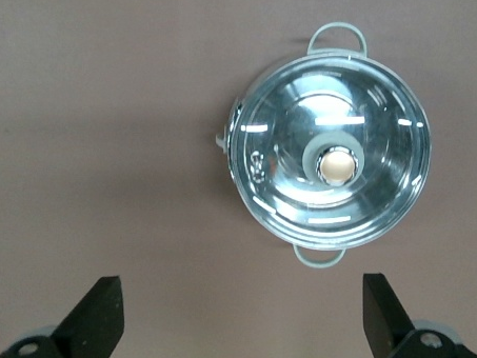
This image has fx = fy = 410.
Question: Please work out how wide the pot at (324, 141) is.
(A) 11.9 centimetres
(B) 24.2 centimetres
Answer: (B) 24.2 centimetres

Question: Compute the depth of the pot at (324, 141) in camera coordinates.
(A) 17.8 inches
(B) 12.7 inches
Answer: (A) 17.8 inches

